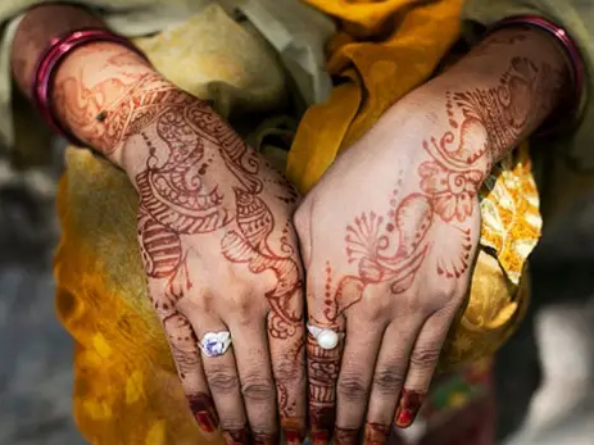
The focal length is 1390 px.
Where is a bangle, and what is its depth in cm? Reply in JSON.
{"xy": [53, 64], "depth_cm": 72.3}
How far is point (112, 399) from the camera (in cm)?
71.2
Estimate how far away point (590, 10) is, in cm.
71.9
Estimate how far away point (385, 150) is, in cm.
64.4
